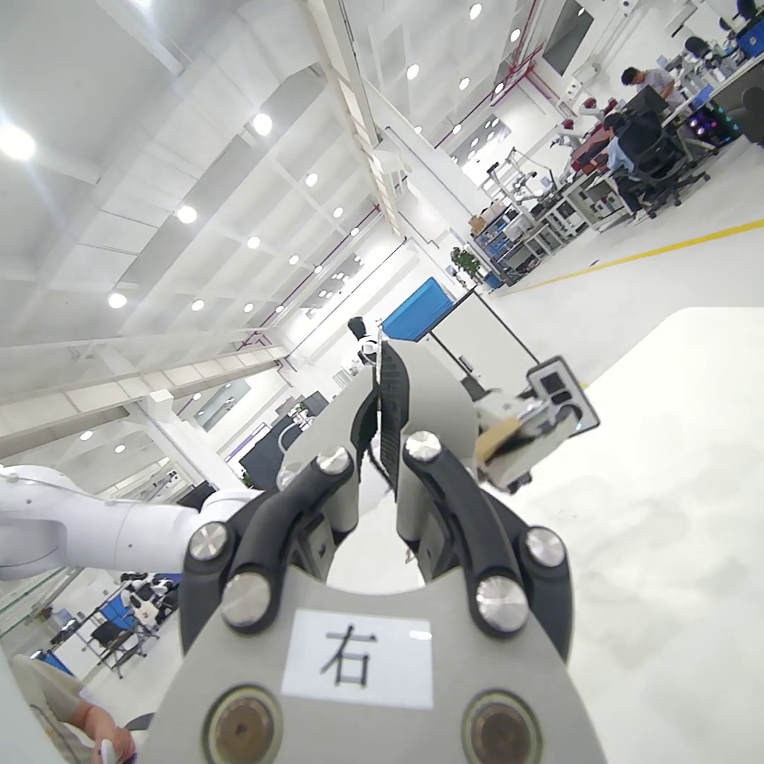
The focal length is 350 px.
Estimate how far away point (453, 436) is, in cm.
10.2
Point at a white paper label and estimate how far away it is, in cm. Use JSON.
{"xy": [341, 656], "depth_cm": 5.8}
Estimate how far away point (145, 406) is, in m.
5.27
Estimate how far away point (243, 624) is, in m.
0.06
